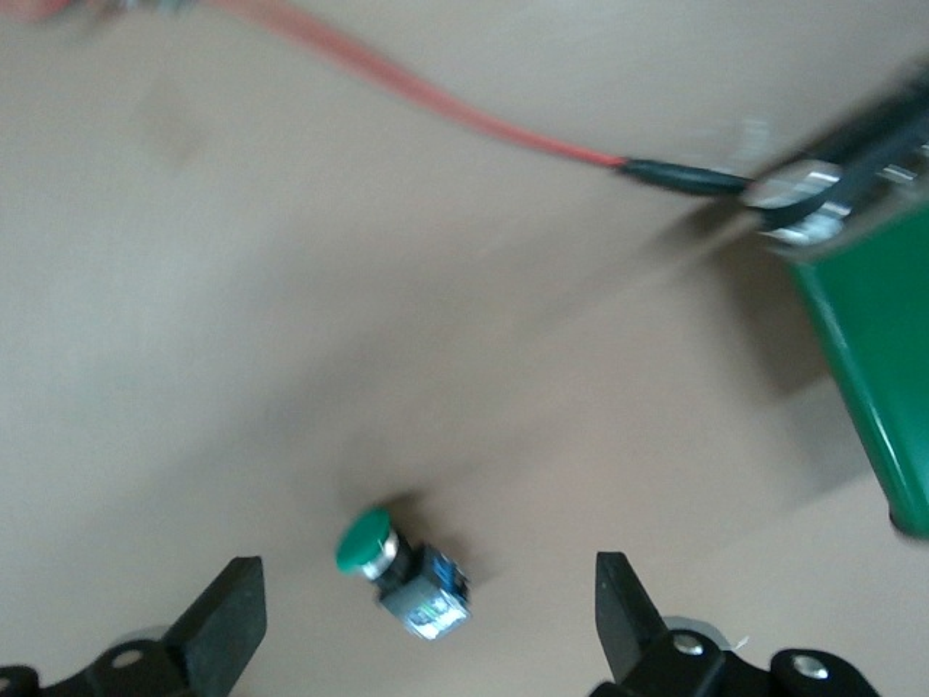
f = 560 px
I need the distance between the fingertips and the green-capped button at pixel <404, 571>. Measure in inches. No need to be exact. About 6 in.
